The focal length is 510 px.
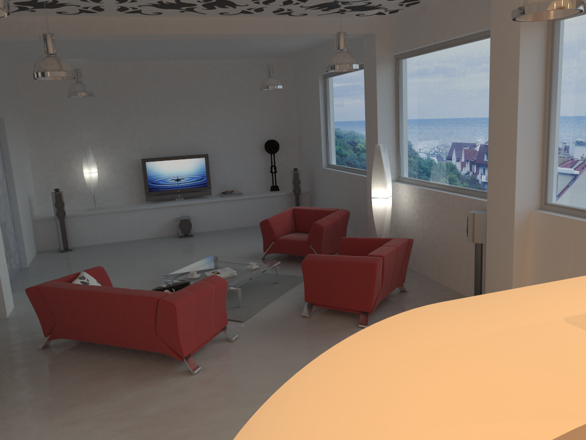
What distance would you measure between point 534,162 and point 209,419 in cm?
372

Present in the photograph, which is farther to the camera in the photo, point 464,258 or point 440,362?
point 464,258

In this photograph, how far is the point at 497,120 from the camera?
4.96m

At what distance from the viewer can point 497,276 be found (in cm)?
521

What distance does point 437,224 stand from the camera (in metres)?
6.51

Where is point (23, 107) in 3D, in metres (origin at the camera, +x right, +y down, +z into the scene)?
(-5.15, -2.14, 9.69)

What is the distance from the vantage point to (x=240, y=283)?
612cm

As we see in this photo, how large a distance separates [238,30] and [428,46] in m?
2.43

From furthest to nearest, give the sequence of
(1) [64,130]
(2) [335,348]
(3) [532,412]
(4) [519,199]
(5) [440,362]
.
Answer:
(1) [64,130], (4) [519,199], (2) [335,348], (5) [440,362], (3) [532,412]

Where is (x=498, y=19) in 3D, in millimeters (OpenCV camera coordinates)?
(1941, -1887, 4788)

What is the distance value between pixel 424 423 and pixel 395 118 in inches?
272

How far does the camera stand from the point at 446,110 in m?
6.27

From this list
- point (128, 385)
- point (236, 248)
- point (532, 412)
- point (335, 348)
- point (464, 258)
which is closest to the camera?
point (532, 412)

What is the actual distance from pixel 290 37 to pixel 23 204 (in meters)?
5.47

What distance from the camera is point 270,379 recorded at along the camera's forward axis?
4.39 meters

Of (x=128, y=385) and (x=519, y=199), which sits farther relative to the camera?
(x=519, y=199)

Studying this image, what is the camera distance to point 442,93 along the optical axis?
6.30 meters

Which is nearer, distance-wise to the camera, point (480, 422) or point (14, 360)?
point (480, 422)

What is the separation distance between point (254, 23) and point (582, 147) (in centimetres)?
415

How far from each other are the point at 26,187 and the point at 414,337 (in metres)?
9.68

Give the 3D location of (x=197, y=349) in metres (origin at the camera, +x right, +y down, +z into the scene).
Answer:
(-0.91, 1.23, 4.80)

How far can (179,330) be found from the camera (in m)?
4.49

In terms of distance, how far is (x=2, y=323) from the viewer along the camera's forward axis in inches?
238
